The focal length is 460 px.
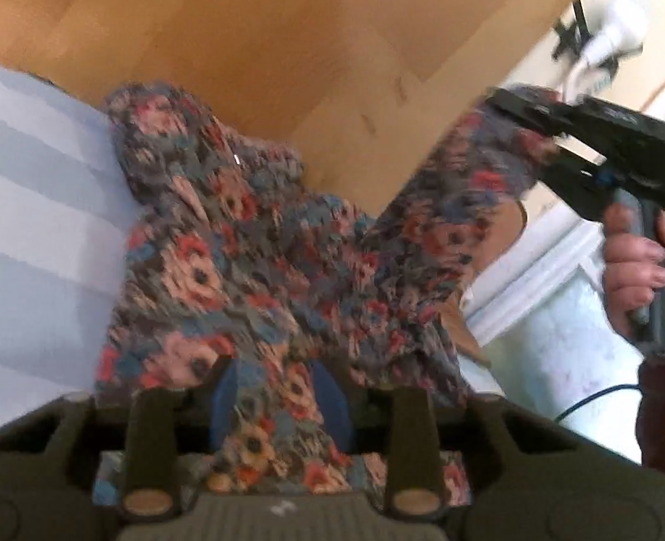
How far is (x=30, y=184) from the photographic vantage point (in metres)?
0.23

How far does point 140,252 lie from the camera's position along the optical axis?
0.23m

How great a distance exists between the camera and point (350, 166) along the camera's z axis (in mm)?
580

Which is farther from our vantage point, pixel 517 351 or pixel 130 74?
pixel 517 351

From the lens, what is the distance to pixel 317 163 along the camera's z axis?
55.6 cm

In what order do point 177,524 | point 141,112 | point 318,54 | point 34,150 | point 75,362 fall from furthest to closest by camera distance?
point 318,54 > point 141,112 > point 34,150 > point 75,362 > point 177,524

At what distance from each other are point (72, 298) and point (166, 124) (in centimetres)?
16.2

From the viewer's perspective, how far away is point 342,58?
18.09 inches

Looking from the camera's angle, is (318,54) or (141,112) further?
(318,54)

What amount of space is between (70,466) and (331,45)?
0.47m

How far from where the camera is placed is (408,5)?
0.44m

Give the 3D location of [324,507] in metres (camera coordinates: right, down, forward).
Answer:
(0.000, 0.034, 0.059)

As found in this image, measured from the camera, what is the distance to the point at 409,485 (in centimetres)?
6.4

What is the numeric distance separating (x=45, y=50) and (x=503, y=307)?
2.792ft

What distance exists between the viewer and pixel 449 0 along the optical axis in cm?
44.8

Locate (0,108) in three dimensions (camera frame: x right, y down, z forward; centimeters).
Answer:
(-23.6, -11.7, 24.7)

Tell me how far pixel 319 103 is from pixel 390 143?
0.12 meters
